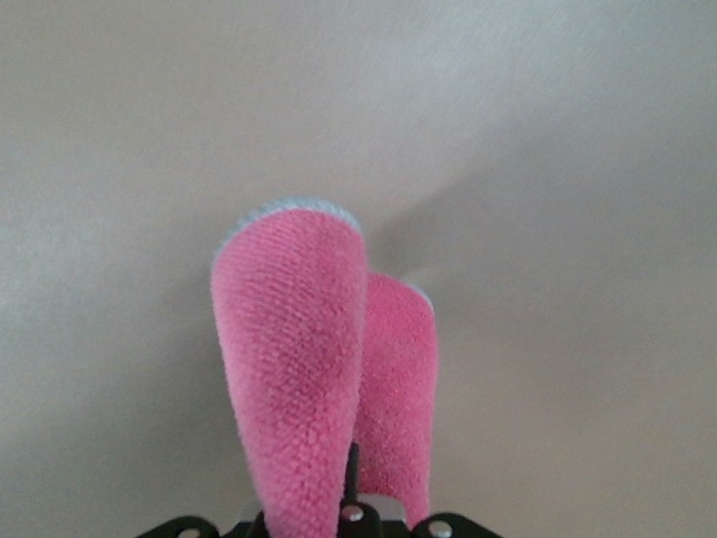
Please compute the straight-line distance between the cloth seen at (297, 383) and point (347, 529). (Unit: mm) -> 32 millimetres.
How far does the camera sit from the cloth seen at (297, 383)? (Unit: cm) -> 12.0 centimetres.
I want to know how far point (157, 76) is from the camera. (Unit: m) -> 0.275 metres.
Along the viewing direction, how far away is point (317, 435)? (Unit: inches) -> 4.5 inches.
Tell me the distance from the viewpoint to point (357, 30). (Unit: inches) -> 10.7 inches.
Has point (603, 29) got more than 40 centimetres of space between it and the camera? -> No.
